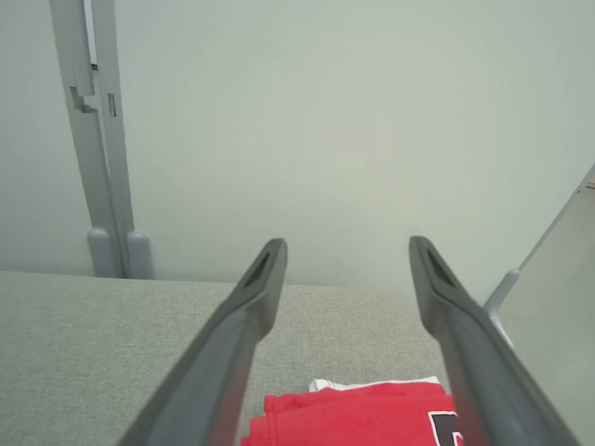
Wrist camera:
Which one is more distant from the lens: pixel (537, 182) or the garment at pixel (362, 411)? Reply in plain English.
It would be pixel (537, 182).

Pixel (515, 65) vs pixel (401, 402), which is nearer the lens? Reply in plain English.
Pixel (401, 402) is in front.

From the camera's viewpoint, is pixel (9, 245) closer in than pixel (343, 325)? Write 1 for yes and 0 for no.
0

